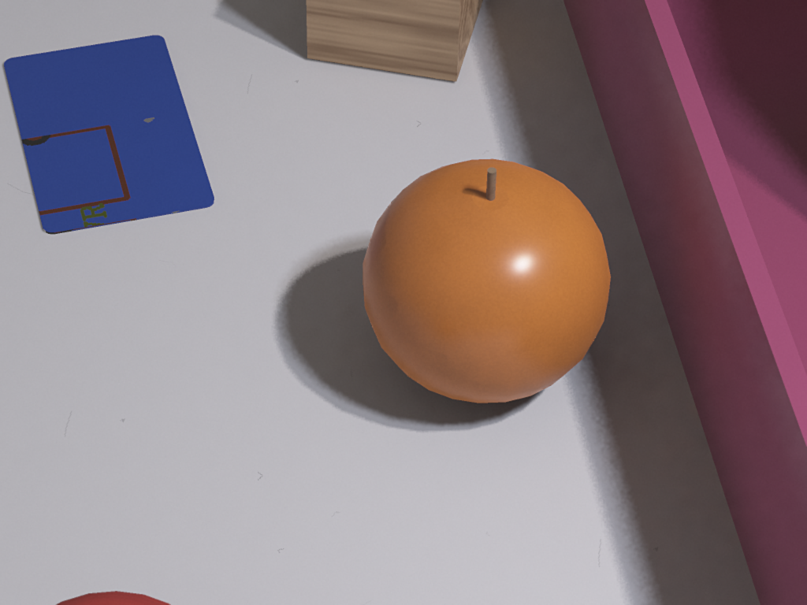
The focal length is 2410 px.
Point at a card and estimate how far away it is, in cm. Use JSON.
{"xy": [106, 135], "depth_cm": 77.3}
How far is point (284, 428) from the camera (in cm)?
68.8
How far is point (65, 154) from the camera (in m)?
0.767
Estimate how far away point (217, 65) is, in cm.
79.9
